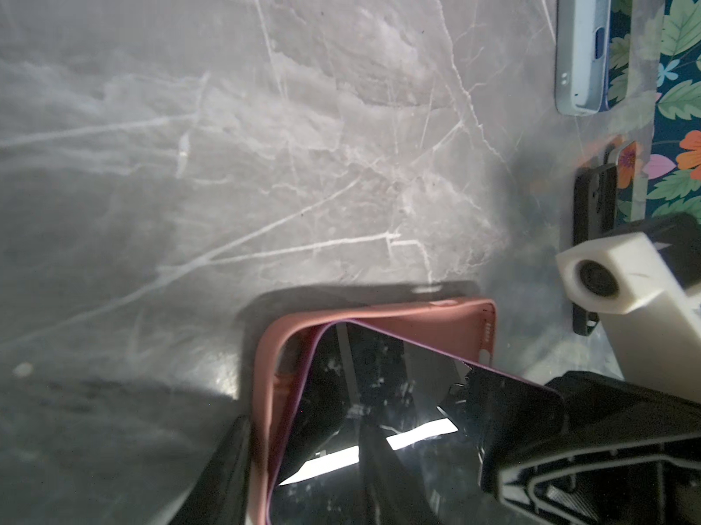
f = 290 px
Guess how far the surface at column 30, row 348 is from the lens. Answer: ~5.6cm
Does the gap between the lens and the surface at column 433, row 496 exceed 6.9cm? True or false? Answer: true
Which sits in front relative to the camera, the surface at column 64, row 263 or the surface at column 430, row 283? Answer: the surface at column 64, row 263
the surface at column 138, row 323 or the surface at column 318, row 494 nearer to camera Answer: the surface at column 138, row 323
How far are the surface at column 551, row 479 and the surface at column 318, row 494 from each other? Answer: ~11.9cm
So how far away from us is the surface at column 551, row 479 in this picture? Answer: ~15.0cm
